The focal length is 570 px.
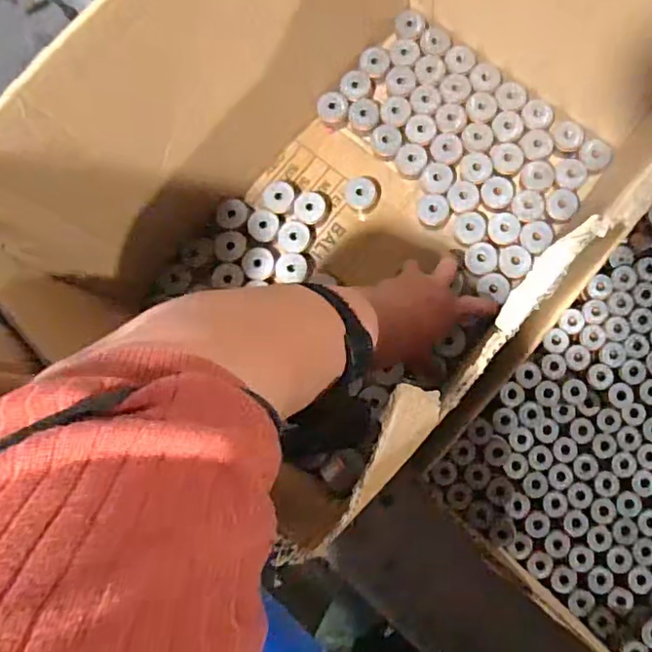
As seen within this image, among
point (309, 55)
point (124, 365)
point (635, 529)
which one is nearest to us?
point (124, 365)

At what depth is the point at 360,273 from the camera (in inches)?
25.09

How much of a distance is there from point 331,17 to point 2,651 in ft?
1.896

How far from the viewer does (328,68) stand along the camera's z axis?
2.044ft

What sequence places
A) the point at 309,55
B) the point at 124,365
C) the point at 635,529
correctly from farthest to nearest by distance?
the point at 309,55 > the point at 635,529 > the point at 124,365

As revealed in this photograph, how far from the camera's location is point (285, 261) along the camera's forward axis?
62.3 centimetres

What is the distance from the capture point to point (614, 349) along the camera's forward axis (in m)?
0.480

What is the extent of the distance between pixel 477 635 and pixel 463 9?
64.4 centimetres

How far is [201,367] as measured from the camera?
23.2 centimetres

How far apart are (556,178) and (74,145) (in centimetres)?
45.2

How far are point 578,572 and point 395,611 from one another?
0.631ft

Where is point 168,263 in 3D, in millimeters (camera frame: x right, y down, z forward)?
(-160, -68, 651)

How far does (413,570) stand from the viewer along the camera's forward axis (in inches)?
22.63

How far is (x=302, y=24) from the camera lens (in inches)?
21.52

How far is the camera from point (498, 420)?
0.489m

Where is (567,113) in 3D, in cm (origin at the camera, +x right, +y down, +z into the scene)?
(27.3, -23.6, 58.8)

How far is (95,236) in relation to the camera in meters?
0.534

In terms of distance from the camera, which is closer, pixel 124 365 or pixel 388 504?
pixel 124 365

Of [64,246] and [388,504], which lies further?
[388,504]

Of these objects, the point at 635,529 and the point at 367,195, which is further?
the point at 367,195

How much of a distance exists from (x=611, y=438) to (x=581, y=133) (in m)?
0.335

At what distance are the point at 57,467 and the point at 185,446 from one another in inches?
1.36

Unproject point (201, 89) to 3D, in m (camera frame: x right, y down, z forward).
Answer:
(-0.101, -0.207, 0.517)
